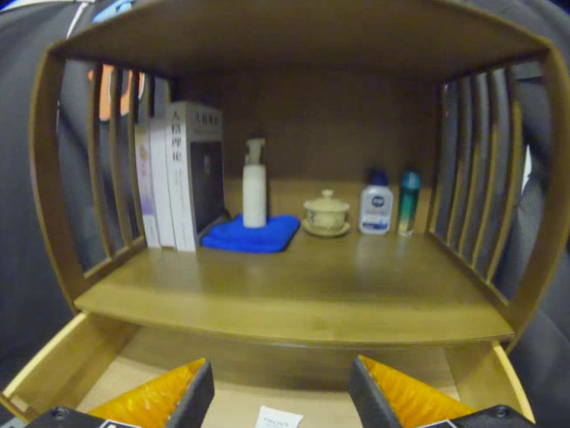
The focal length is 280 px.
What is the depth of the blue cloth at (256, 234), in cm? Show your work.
Real size: about 14.6 cm
Endpoints: (206, 234), (293, 234)
Apparent size = 293 - 206 = 87 px
Depth = focal length * real size / apparent size = 280 * 14.6 / 87 = 47.0 cm
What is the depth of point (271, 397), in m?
0.290
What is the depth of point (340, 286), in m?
0.333
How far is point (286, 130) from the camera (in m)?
0.477
